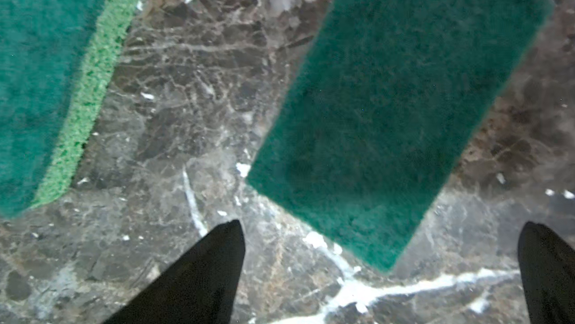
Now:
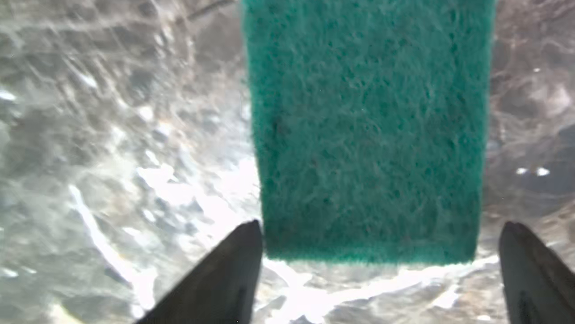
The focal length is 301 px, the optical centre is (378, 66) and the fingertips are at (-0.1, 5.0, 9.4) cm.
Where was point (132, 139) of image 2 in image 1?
[233, 136]
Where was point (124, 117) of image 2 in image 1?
[230, 119]
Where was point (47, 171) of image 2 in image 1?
[166, 156]
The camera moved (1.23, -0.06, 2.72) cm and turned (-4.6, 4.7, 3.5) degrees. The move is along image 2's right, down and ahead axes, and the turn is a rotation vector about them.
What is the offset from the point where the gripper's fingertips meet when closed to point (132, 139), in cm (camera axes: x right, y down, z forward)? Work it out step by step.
Same point in image 1: (233, 136)
Lens distortion: small
With the camera's turn undone = (233, 136) rotated by (4.6, -4.7, -3.5) degrees = (208, 123)
Shift in x = 208 - 132 = 76 px
Pixels from centre = 208 - 378 = -170 px
Depth = (focal length * move right - pixels from centre * move ahead) / shift = (301 * 1.23 - (-170) * 2.72) / 76 = (370.23 - (-462.4)) / 76 = 832.63 / 76 = 11.0 cm
Right of the camera = (x - centre x) * depth / focal length = (132 - 378) * 11.0 / 301 = -9.0 cm
Down from the camera = (y - centre y) * depth / focal length = (139 - 66) * 11.0 / 301 = 2.7 cm
Offset = (right, down, depth) - fingertips = (-9.0, 2.7, 11.0) - (-0.1, 5.0, 9.4) = (-8.9, -2.3, 1.6) cm
If I closed now, would that point be between the fingertips? no
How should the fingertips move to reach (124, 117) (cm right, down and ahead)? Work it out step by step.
Same point in image 1: (230, 119)
Lens distortion: small
With the camera's turn undone = (230, 119) rotated by (4.6, -4.7, -3.5) degrees = (203, 106)
Shift in x = 203 - 124 = 79 px
Pixels from centre = 203 - 378 = -175 px
Depth = (focal length * move right - pixels from centre * move ahead) / shift = (301 * 1.23 - (-175) * 2.72) / 79 = (370.23 - (-476)) / 79 = 846.23 / 79 = 10.7 cm
Right of the camera = (x - centre x) * depth / focal length = (124 - 378) * 10.7 / 301 = -9.0 cm
Down from the camera = (y - centre y) * depth / focal length = (117 - 66) * 10.7 / 301 = 1.8 cm
Offset = (right, down, depth) - fingertips = (-9.0, 1.8, 10.7) - (-0.1, 5.0, 9.4) = (-8.9, -3.2, 1.3) cm
If I closed now, would that point be between the fingertips? no
